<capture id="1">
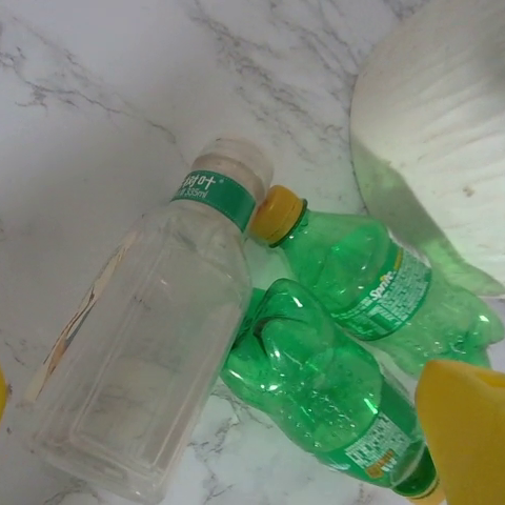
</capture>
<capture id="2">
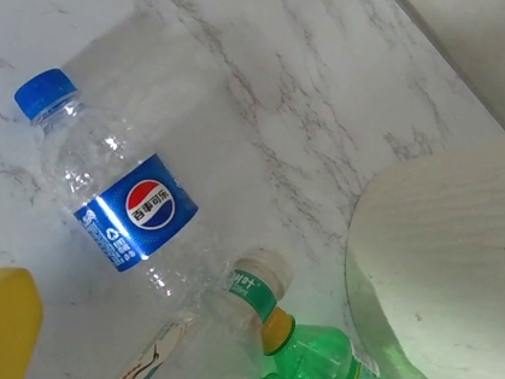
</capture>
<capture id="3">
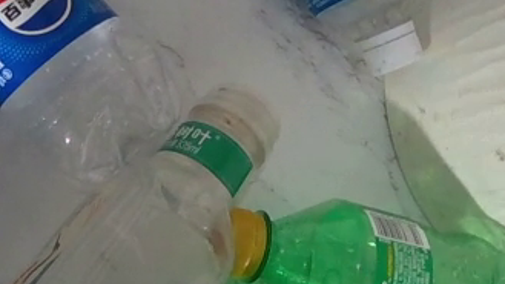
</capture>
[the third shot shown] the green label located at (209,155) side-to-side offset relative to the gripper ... 0.010 metres to the left.
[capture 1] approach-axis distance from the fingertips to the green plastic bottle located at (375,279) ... 0.105 metres.
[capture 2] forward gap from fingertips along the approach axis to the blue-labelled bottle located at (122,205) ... 0.129 metres.
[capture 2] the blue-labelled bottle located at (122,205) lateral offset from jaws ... 0.080 metres to the left.
